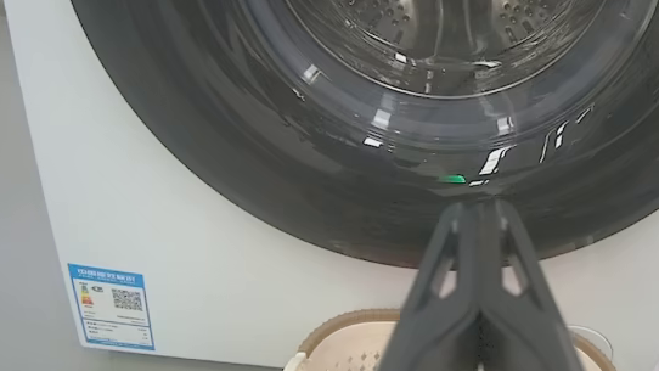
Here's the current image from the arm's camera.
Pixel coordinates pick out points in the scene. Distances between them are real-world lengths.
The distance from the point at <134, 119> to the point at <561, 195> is 348 millimetres.
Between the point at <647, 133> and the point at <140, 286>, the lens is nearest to the point at <647, 133>.
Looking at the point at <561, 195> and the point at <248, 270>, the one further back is the point at <248, 270>.
